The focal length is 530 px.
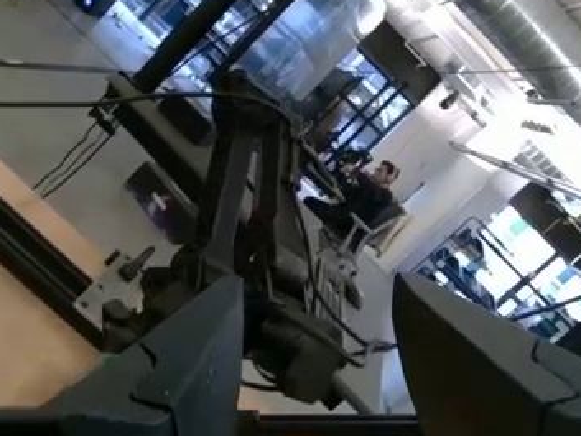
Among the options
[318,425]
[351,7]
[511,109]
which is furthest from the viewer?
[511,109]

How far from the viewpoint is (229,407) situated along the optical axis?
0.09 meters

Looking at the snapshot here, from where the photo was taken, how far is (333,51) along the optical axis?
133.9 cm

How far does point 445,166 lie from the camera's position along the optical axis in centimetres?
513.8

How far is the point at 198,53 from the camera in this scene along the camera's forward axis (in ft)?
3.53

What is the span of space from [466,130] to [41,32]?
3.86 m

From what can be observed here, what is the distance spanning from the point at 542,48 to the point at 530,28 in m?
0.17

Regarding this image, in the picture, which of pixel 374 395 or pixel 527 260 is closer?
pixel 374 395

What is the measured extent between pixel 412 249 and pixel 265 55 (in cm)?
455.3

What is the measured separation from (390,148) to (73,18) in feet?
10.89

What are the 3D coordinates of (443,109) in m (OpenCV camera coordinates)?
(1.431, -1.023, 5.039)

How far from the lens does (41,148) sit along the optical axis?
2.83 m

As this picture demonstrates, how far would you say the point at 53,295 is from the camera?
0.58 meters

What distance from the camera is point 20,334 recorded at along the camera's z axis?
520 millimetres

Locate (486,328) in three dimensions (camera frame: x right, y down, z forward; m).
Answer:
(0.029, 0.016, 0.080)

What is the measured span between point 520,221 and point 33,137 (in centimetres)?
417.7

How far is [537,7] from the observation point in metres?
3.80

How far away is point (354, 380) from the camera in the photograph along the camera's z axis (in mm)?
940

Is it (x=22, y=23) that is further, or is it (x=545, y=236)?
(x=545, y=236)

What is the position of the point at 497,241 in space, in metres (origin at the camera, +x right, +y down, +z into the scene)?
(1.926, 0.210, 5.070)

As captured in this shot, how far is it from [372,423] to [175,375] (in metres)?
0.61

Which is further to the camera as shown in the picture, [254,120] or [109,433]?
[254,120]

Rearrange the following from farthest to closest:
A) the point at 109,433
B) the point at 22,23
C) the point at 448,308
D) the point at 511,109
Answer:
the point at 511,109 > the point at 22,23 > the point at 448,308 > the point at 109,433
